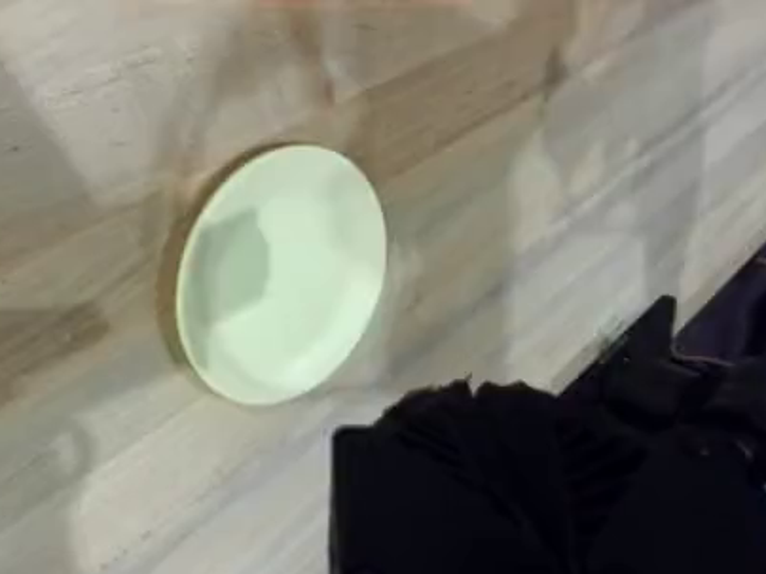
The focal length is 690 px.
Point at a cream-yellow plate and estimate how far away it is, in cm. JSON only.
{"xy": [279, 275], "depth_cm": 30.1}
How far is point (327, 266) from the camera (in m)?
0.318
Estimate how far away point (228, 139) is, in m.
0.265
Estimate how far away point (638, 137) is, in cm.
48.4
